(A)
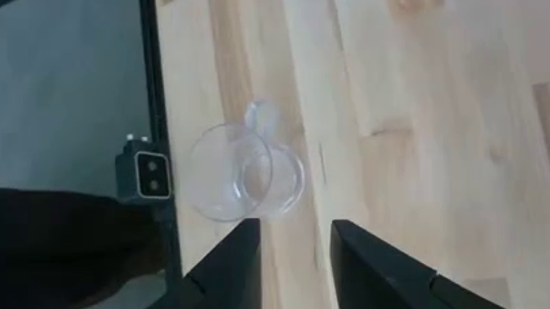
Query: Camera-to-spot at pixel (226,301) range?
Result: I'd estimate 65 millimeters.
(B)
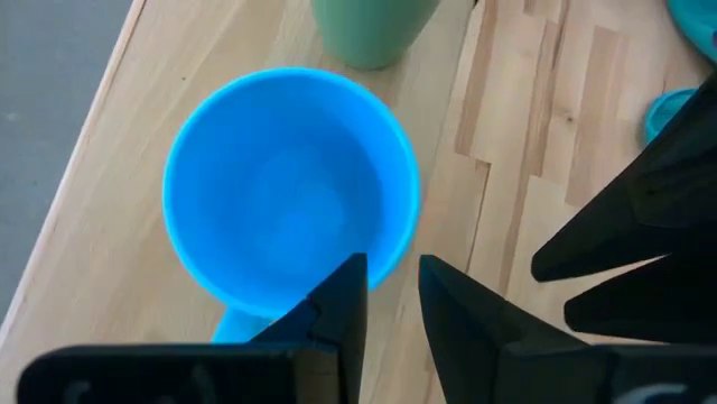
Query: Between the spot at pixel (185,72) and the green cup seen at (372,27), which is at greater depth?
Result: The spot at pixel (185,72), I'd say.
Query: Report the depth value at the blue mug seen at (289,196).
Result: That's 192 millimeters.
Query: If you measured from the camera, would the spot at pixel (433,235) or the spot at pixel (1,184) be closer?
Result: The spot at pixel (433,235) is closer.
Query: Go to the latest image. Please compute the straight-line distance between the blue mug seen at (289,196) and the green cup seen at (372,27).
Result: 93 millimeters or so.
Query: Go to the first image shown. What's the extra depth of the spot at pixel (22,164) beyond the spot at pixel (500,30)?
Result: The spot at pixel (22,164) is 1369 millimeters farther back.
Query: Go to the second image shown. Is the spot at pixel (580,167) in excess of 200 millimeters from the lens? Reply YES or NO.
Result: YES
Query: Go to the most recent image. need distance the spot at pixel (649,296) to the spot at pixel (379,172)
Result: Around 101 millimeters.
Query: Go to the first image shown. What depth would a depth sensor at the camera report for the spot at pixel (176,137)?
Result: That's 443 millimeters.
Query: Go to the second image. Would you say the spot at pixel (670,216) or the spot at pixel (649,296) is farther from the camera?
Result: That would be the spot at pixel (649,296).
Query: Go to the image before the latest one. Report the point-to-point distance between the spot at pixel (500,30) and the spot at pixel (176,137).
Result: Best guess: 300 millimeters.
